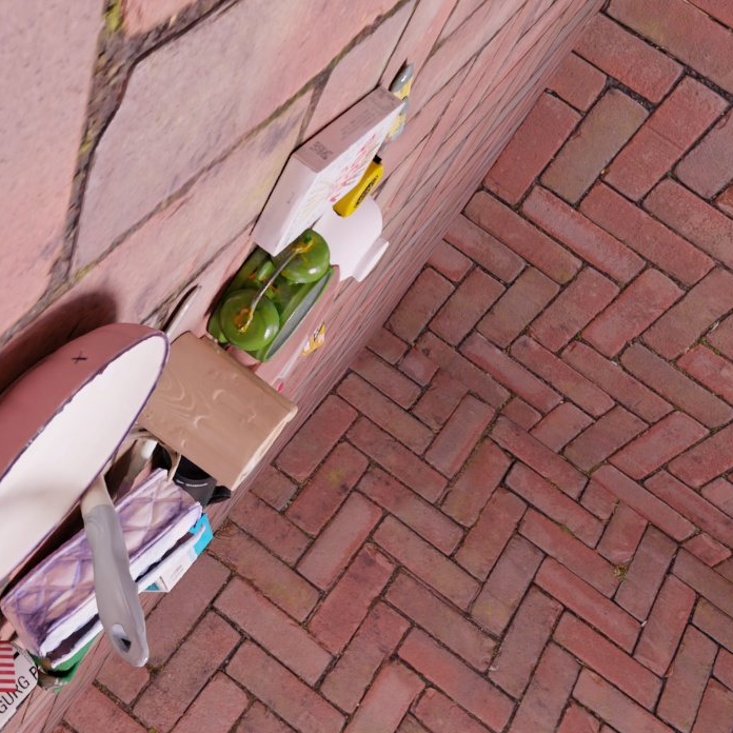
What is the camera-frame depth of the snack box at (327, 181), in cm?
74.6
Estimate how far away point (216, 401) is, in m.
0.736
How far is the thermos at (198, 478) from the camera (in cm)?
109.8
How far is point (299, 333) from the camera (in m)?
0.887
